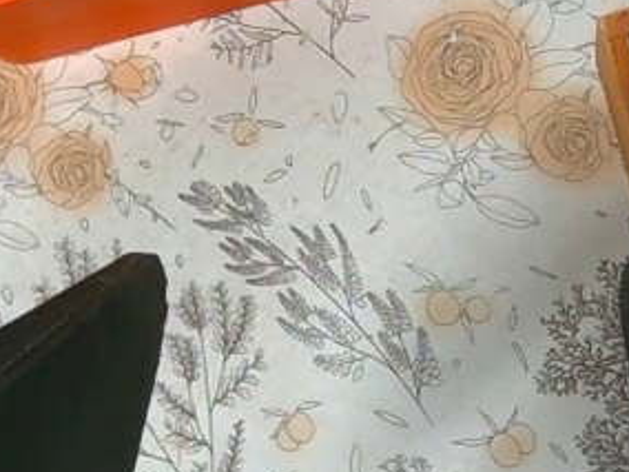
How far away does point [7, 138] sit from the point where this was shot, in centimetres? Point [7, 138] sits about 35.4 cm away.
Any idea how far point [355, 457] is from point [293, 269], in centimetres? Looks like 6.4 cm.
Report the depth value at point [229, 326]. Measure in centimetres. Roughly 32.7 cm.
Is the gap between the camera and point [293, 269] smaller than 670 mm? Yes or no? yes
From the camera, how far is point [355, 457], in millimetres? It's about 312 mm away.
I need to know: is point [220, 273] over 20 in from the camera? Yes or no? no
